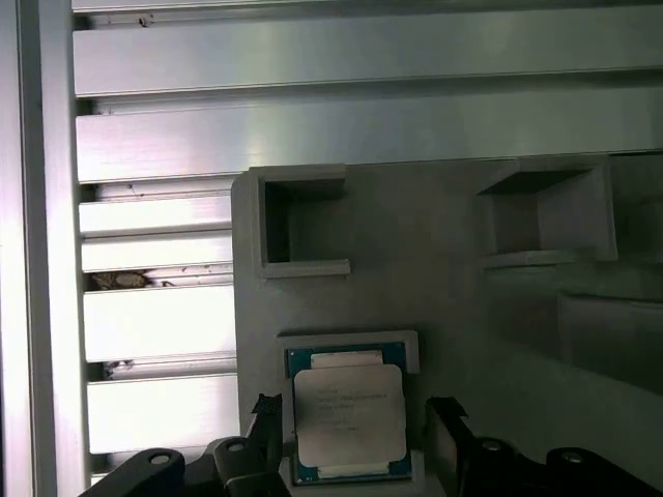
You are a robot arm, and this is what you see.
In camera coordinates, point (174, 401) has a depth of 18.0 centimeters.
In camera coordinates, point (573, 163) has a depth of 14.5 centimeters.
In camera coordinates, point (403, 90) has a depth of 19.0 centimeters.
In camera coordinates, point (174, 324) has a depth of 18.1 centimeters.
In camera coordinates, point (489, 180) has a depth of 16.8 centimeters.
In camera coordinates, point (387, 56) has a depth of 18.9 centimeters.
